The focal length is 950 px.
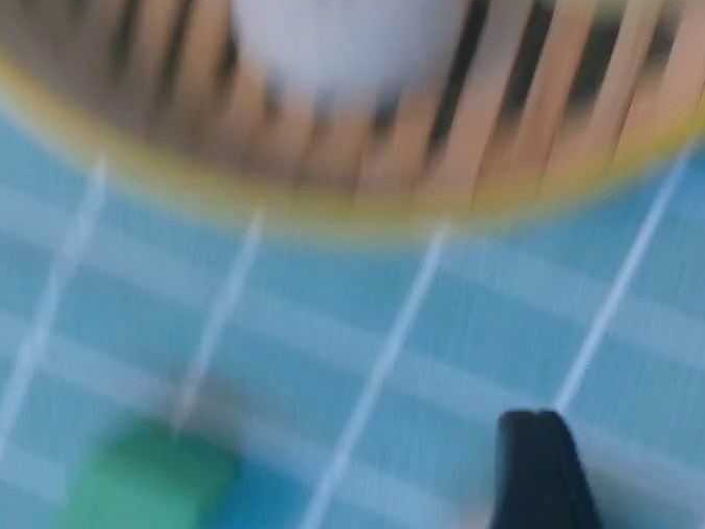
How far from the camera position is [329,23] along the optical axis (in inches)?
7.56

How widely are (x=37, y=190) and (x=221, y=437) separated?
8.9 cm

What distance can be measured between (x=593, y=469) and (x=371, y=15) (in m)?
0.138

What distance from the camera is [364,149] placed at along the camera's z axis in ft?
0.765

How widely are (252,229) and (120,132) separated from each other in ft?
0.197

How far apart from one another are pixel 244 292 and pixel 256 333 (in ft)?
0.040

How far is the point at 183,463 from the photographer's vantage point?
0.867ft

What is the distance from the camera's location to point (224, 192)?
8.15 inches

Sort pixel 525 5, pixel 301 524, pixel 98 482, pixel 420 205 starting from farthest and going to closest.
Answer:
pixel 301 524 → pixel 98 482 → pixel 525 5 → pixel 420 205

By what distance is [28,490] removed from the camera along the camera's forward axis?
29.0 cm

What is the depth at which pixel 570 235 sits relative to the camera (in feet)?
0.818

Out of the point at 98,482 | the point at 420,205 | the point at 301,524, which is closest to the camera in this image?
the point at 420,205

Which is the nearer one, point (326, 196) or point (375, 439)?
point (326, 196)

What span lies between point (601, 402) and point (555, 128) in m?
0.077

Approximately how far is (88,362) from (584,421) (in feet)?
0.467

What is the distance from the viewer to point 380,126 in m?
0.236

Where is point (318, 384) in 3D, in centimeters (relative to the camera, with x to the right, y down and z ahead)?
(-0.9, 3.4, 26.8)

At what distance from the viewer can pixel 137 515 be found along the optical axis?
0.246m

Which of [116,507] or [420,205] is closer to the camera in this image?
[420,205]

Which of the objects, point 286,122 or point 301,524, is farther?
point 301,524

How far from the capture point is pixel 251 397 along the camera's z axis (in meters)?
0.272

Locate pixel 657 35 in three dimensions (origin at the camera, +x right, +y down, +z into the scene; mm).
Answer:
(70, -52, 217)

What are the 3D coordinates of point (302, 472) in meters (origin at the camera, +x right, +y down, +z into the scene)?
(-0.014, 0.060, 0.272)
